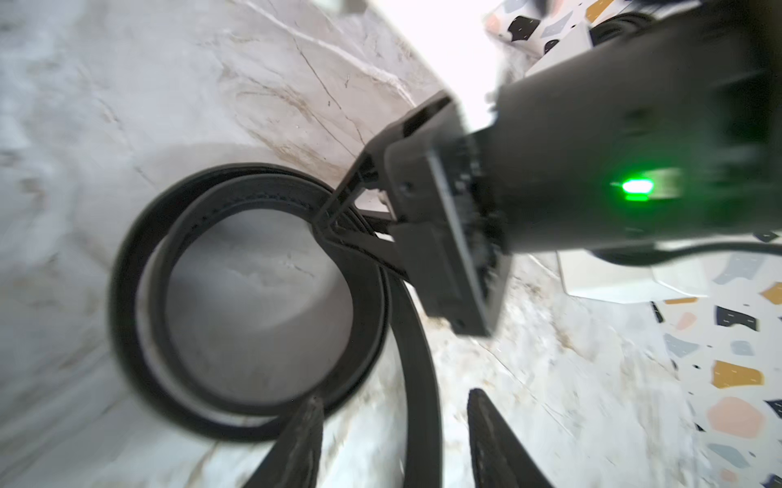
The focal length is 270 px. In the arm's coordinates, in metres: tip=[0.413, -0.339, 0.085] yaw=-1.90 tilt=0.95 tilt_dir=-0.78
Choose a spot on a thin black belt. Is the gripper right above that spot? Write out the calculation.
Thin black belt: at (224, 190)
Spot straight below the gripper: (320, 391)
Gap right in the picture: about -0.063 m
Gap up in the picture: about 0.088 m
Picture right, in the arm's axes = (cos(yaw), sin(yaw)) = (cos(-1.90), sin(-1.90)) = (-0.323, -0.946)
Picture up, in the arm's axes = (-sin(yaw), cos(yaw)) = (0.946, -0.323)
Move = gap right * picture right + gap up * picture up = -0.063 * (-0.323, -0.946) + 0.088 * (0.946, -0.323) = (0.104, 0.031) m
Goal = tip + move = (0.413, -0.339) + (0.104, 0.031) = (0.517, -0.308) m
Distance to move = sqrt(0.104^2 + 0.031^2) = 0.109 m
Lined up (within 0.02 m)? 0.109 >= 0.02, so no
